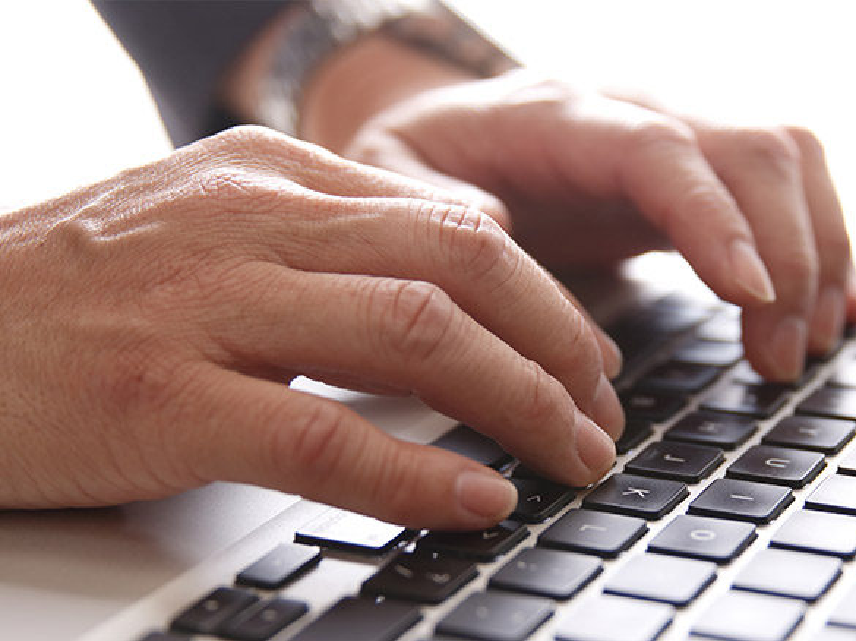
What's your best estimate of how long the black keyboard key at 420,577 is (cm)? No need to be exact. Don't use digits. Two centimetres
depth from camera for the black keyboard key at 420,577
(Unit: cm) No need to be exact. Don't use digits. Twenty-seven centimetres
